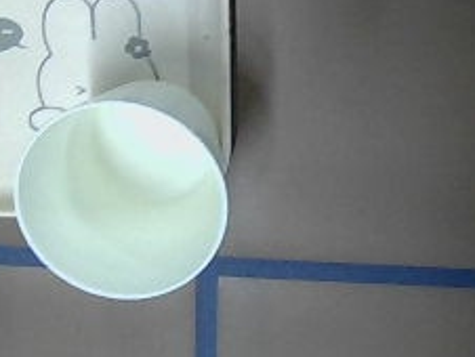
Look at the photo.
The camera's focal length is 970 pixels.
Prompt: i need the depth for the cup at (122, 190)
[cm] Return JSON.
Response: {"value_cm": 43.8}

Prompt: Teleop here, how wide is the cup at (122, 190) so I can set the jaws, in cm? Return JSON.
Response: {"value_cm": 7.8}

